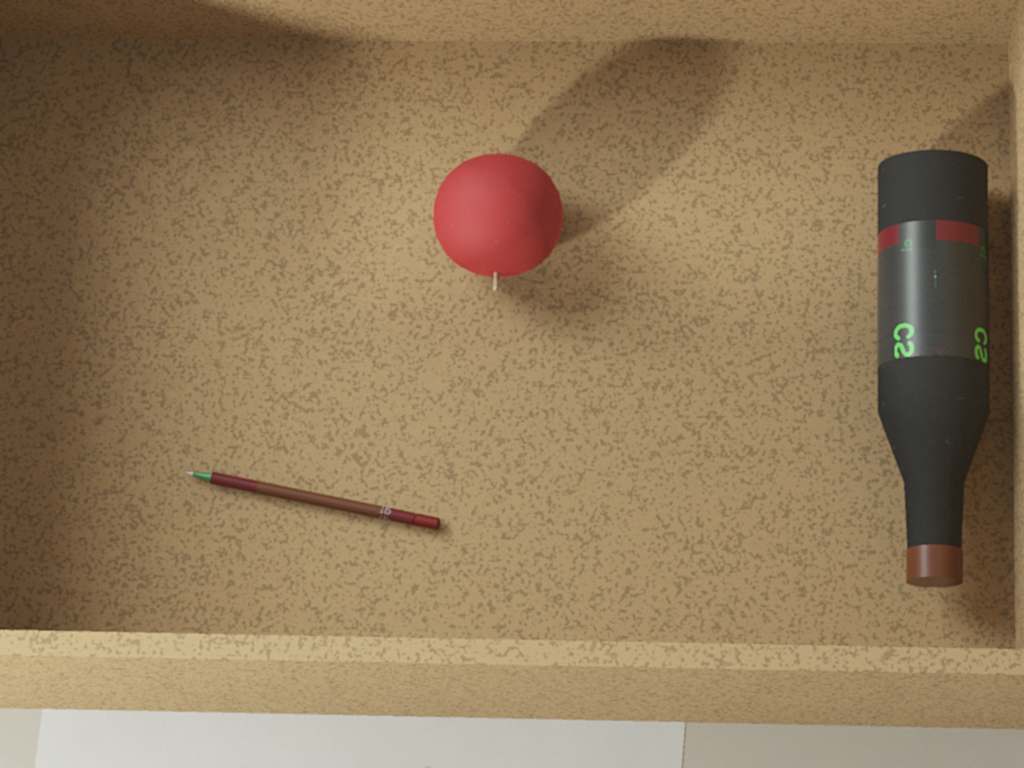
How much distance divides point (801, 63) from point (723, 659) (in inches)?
16.08

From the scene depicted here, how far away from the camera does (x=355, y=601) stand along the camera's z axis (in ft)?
5.483

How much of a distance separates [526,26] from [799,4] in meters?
0.156

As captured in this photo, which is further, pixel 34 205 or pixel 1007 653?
pixel 34 205

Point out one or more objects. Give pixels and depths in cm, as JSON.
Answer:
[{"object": "pen", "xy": [319, 499], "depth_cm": 168.0}]

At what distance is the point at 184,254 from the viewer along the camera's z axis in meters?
1.730

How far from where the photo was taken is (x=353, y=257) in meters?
1.723

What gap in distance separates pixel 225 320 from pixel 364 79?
16.1 cm

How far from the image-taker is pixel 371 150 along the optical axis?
68.44 inches

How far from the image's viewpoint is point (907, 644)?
1.645 meters

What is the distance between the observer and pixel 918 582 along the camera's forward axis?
5.331 ft

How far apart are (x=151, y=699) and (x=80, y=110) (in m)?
0.353

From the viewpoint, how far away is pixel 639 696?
5.141ft

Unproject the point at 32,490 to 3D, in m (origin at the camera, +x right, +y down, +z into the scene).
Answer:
(-0.265, 0.059, 1.700)

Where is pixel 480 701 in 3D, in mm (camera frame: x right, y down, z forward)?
(-16, 165, 1598)

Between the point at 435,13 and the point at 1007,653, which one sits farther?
the point at 435,13

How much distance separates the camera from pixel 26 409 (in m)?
1.712
